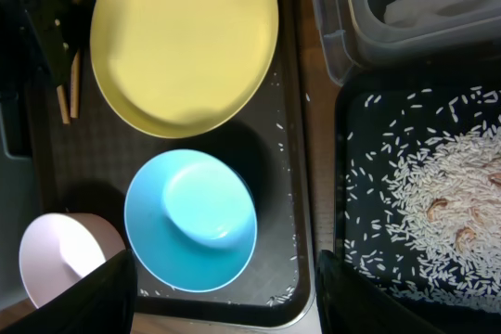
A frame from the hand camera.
> Does the black tray @ (x=92, y=152) appear somewhere other than right of the photo's centre?
Yes
> Swinging the camera left or right: which one points it more away from the white bowl @ (x=71, y=241)?
Right
